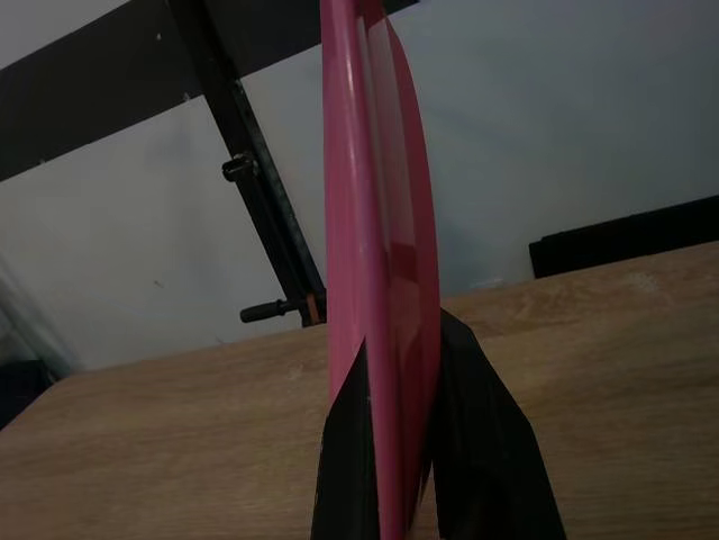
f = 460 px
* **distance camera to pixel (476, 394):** 7cm
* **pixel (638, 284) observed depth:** 35cm
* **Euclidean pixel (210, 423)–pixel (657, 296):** 36cm
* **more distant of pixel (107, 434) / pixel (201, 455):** pixel (107, 434)
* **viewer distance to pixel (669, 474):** 21cm
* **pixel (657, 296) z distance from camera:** 33cm
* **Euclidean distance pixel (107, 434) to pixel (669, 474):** 45cm
